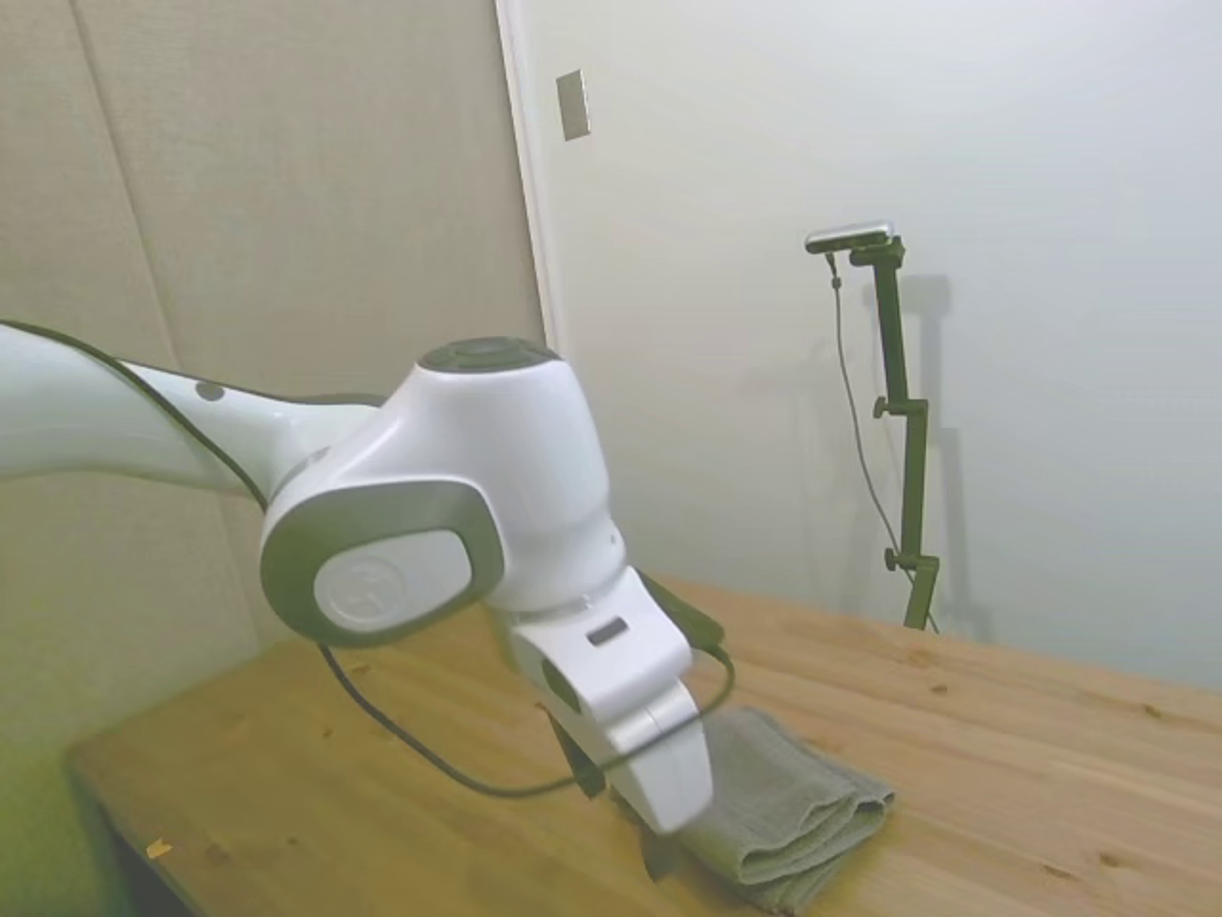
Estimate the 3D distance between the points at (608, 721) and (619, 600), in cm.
6.2
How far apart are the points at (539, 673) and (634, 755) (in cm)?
12.6
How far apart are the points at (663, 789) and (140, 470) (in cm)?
32.8
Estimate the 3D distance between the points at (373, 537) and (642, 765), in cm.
17.7
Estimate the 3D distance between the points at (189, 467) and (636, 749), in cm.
28.7
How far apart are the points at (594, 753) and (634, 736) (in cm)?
19.0
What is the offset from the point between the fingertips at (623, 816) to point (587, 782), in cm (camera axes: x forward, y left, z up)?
2.9, 2.6, 1.1
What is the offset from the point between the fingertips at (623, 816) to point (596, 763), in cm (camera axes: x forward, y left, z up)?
3.0, 1.9, 2.5
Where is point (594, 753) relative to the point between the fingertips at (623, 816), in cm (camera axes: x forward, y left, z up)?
2.6, 2.1, 3.4
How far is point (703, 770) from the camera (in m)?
0.40
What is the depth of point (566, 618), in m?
0.40
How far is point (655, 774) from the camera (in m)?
0.39
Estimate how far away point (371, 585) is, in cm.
34.5
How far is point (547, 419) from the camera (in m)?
0.37
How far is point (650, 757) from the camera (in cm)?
38.2
